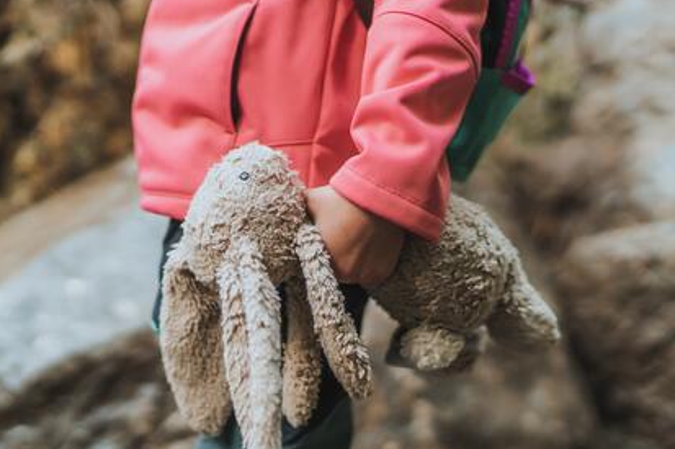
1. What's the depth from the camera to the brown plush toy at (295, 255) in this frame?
Roughly 84.1 cm from the viewpoint.
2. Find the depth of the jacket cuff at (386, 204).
Roughly 83.0 cm.
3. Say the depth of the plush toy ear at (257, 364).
Around 80.6 cm.
